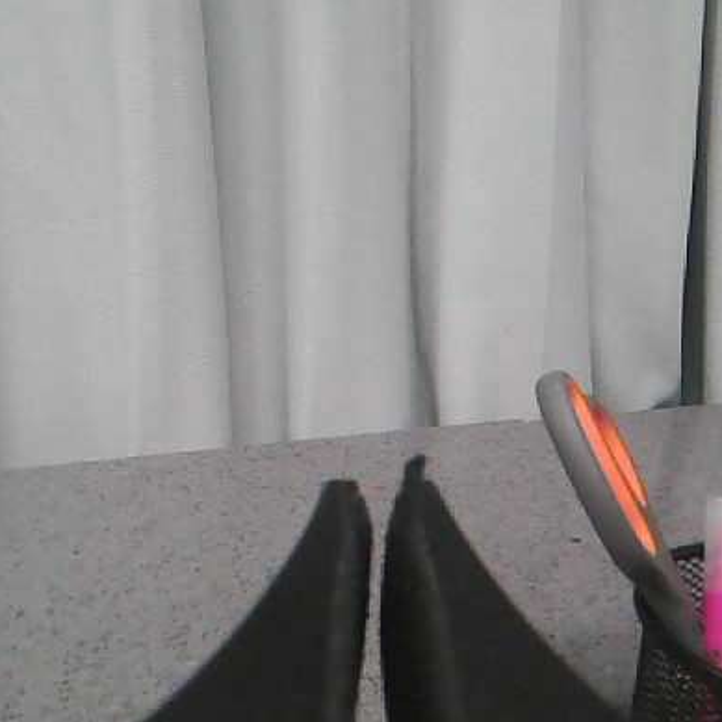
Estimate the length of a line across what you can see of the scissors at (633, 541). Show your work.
Actual span ≈ 9.3 cm
Edge pixels: (556, 372), (678, 639)
Span in the image = √((678 − 556)² + (639 − 372)²) = 294 px
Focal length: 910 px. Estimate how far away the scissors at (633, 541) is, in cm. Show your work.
Depth = focal length × actual span ÷ span in the image = 910 × 9.3 ÷ 294 = 28.8 cm
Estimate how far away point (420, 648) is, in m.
0.081
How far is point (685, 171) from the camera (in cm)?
72.0
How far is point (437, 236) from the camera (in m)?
0.652
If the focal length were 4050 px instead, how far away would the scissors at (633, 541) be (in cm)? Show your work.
Depth = focal length × actual span ÷ span in the image = 4050 × 9.3 ÷ 294 = 128.1 cm
